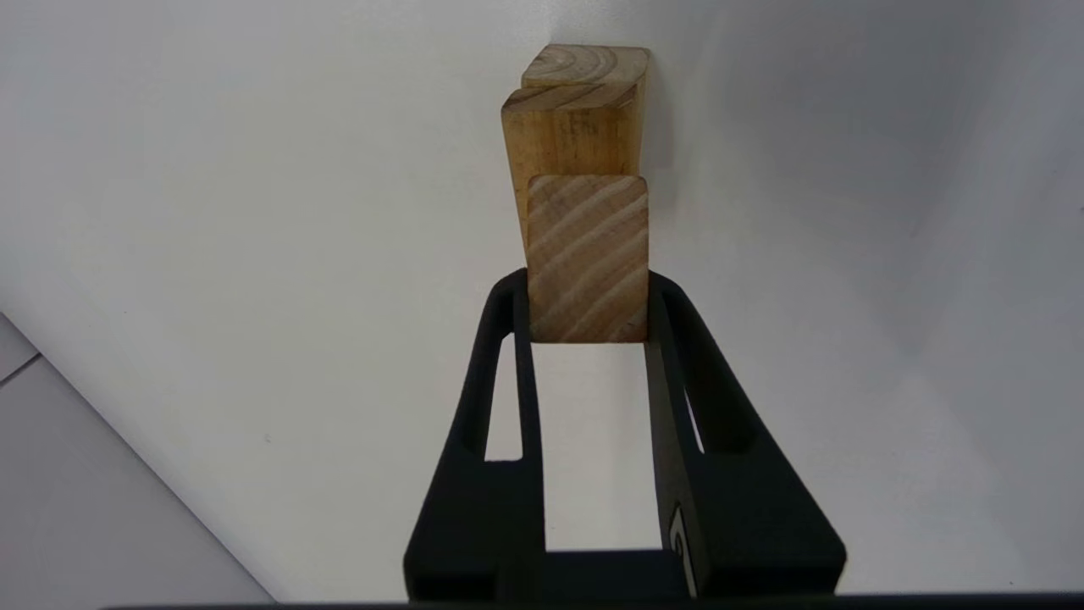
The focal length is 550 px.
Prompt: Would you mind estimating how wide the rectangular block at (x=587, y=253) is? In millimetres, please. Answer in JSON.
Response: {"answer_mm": 23}

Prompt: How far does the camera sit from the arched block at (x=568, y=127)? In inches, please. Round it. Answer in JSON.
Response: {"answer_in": 5}

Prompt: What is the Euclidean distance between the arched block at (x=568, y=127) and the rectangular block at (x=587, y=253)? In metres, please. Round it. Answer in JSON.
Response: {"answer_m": 0.03}

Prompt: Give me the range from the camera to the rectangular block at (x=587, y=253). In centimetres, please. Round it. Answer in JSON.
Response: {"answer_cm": 10}

